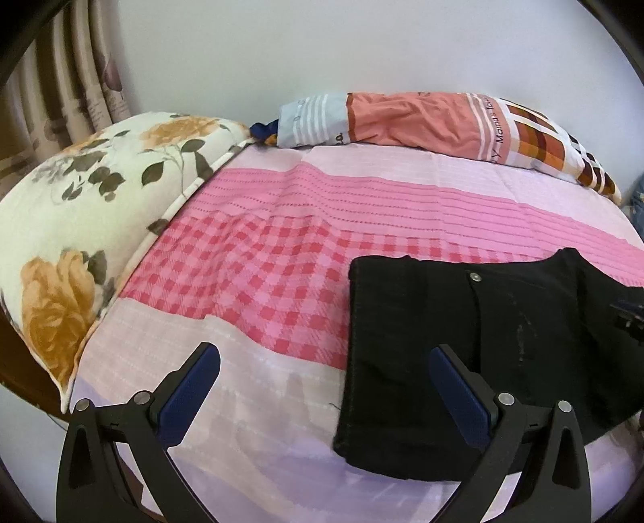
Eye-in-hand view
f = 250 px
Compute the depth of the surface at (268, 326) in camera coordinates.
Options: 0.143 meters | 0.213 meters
0.213 meters

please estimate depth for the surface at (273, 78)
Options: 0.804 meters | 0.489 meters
0.489 meters

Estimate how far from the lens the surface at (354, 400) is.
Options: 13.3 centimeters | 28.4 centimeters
13.3 centimeters

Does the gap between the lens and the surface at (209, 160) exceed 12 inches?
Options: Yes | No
Yes

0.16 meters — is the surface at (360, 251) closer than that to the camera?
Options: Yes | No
No

